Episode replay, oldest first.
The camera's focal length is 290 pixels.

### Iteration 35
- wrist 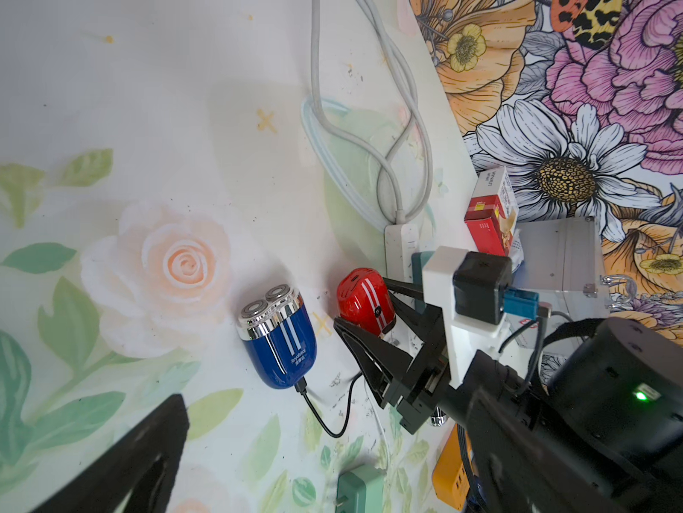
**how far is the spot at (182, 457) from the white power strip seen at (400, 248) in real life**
Somewhere around 27.3 centimeters.

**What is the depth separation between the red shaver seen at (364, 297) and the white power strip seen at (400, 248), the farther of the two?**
Close to 7.9 centimeters.

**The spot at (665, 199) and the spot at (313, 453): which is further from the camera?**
The spot at (665, 199) lies farther out.

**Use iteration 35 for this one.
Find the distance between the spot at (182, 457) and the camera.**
The depth is 19.8 centimeters.

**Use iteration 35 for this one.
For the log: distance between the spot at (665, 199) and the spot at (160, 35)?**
Straight line: 73.0 centimeters.


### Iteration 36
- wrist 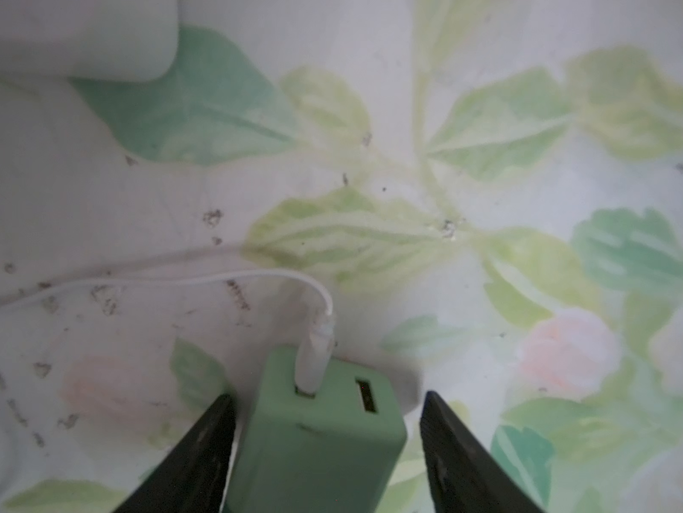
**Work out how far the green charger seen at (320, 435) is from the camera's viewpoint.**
The green charger seen at (320, 435) sits about 6.9 centimeters away.

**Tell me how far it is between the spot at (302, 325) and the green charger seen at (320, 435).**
Estimated: 2.8 centimeters.

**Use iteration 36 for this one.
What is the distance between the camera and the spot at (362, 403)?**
That's 7.8 centimeters.

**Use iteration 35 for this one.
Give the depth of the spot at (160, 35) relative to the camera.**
19.2 centimeters from the camera.

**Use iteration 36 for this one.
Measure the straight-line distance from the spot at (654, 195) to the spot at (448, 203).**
6.1 centimeters or so.

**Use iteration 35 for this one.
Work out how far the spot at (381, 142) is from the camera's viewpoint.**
36.4 centimeters or so.

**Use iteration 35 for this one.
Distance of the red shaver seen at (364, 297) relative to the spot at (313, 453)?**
About 14.8 centimeters apart.

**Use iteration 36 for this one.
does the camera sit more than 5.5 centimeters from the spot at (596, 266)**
Yes

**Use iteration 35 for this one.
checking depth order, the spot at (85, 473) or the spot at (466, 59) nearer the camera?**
The nearer one is the spot at (85, 473).

